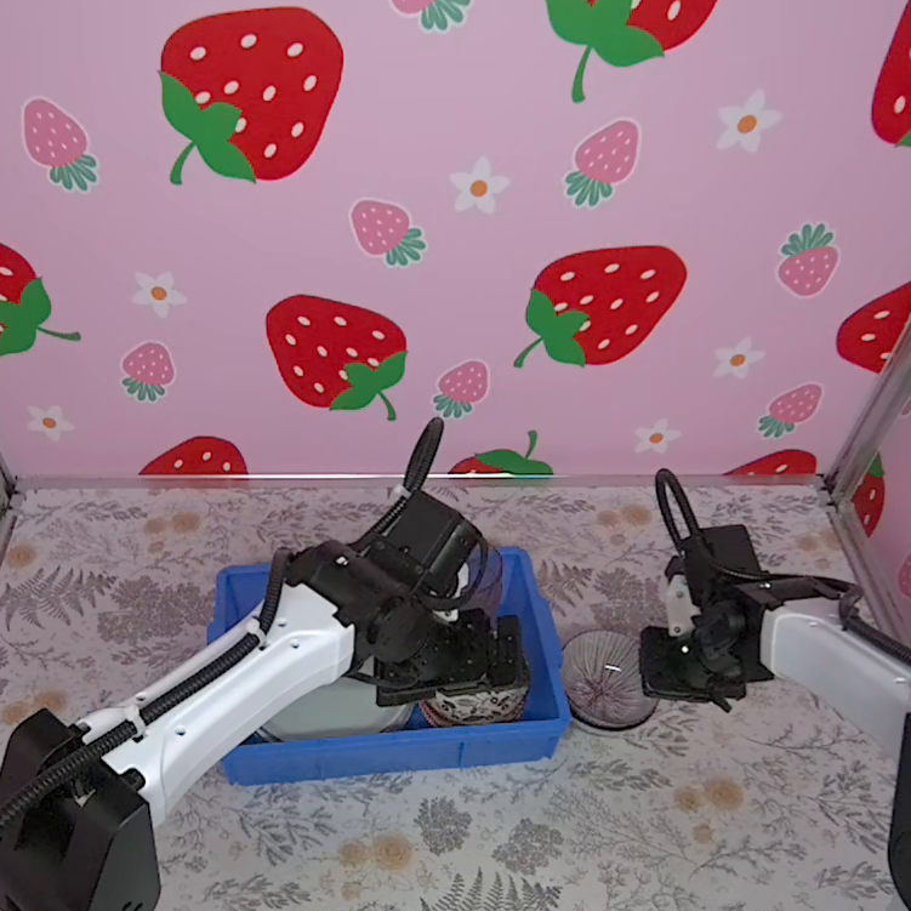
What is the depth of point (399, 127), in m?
0.91
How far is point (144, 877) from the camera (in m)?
0.50
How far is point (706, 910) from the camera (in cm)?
87.1
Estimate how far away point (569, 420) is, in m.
1.20
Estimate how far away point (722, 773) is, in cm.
96.7
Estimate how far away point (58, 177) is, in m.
0.94
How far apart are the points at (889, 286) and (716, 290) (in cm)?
20.2
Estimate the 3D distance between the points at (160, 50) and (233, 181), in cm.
14.0
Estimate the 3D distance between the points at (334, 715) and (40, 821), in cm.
47.3
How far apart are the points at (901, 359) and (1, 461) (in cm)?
119.1
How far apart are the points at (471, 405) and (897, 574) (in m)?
0.60
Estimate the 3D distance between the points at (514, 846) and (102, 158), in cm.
83.8
